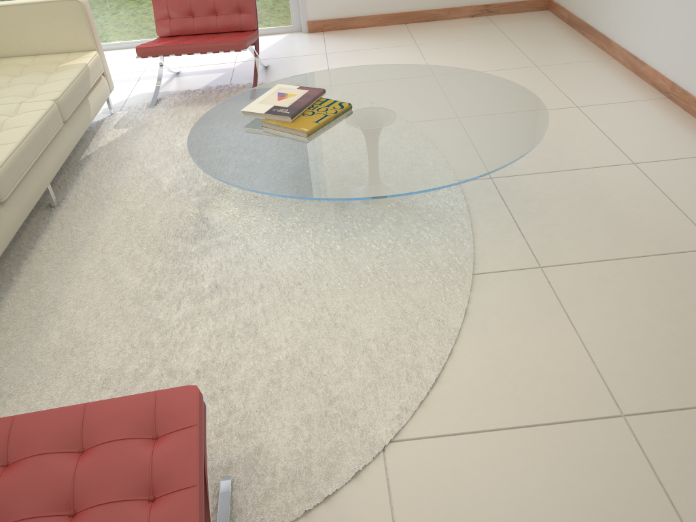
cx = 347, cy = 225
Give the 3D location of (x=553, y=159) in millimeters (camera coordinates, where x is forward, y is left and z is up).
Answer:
(2999, -1025, 329)

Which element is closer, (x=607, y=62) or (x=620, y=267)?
(x=620, y=267)

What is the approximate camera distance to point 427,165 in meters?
2.21

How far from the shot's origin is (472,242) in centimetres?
247

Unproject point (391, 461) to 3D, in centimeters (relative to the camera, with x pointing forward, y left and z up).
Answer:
(167, -12, -65)

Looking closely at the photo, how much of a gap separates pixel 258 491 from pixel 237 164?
1206mm

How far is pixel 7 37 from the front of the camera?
3.54 m

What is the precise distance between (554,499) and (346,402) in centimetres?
63

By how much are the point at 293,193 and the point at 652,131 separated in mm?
2113

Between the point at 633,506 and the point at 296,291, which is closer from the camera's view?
the point at 633,506

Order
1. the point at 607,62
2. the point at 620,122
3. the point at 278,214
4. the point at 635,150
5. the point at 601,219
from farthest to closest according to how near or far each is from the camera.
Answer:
the point at 607,62, the point at 620,122, the point at 635,150, the point at 278,214, the point at 601,219

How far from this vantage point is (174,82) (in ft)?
14.2

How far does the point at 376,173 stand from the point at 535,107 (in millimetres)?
851

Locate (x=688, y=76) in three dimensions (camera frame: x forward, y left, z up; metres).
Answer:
(3.30, -1.87, 0.82)

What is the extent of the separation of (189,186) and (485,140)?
150 centimetres

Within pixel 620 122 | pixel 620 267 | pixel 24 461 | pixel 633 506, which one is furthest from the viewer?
pixel 620 122

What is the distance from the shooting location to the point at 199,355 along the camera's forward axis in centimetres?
205

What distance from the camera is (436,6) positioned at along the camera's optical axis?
5058 millimetres

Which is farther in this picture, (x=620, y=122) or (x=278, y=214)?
(x=620, y=122)

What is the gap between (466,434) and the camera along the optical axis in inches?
67.7

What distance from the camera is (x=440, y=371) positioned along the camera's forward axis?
1.91 meters

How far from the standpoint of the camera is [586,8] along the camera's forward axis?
4.45 m

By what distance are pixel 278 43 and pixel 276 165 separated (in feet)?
9.61
